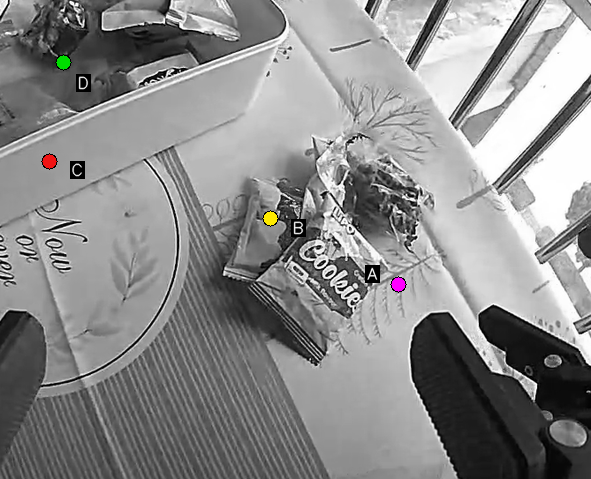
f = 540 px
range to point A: 375 mm
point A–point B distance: 102 mm
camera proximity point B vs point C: point C
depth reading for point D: 351 mm
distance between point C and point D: 106 mm
